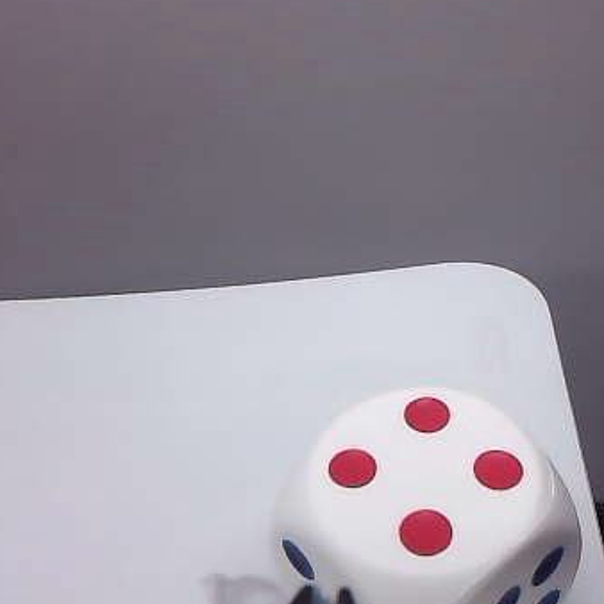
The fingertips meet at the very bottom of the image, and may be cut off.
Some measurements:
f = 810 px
- How far in front of the end effector tip, along its axis, is the die, in millimetres?
- I'd say 106 mm.
- Horizontal alignment with the die requires moving which way, left or right?
- Right, that's it.
